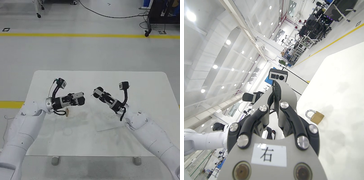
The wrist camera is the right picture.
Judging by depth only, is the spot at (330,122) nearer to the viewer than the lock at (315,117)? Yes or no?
yes
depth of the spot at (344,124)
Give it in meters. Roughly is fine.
approx. 0.22 meters
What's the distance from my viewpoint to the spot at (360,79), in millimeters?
approx. 244 millimeters
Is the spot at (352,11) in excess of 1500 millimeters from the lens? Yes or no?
yes
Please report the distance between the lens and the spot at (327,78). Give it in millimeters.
approx. 413 millimeters
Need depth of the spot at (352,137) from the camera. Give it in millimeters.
approx. 189 millimeters
